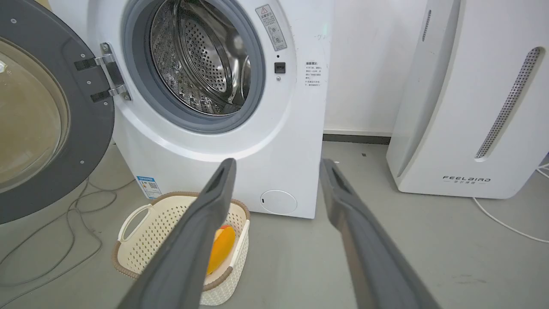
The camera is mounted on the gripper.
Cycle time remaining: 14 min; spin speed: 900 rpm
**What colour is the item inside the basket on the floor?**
The item in the basket is orange.

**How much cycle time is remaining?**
There are 14 minutes remaining in the cycle.

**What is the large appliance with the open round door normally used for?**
It is normally used for washing clothes.

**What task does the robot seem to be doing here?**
Loading or unloading laundry

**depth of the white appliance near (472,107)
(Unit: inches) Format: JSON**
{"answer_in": 20.7}

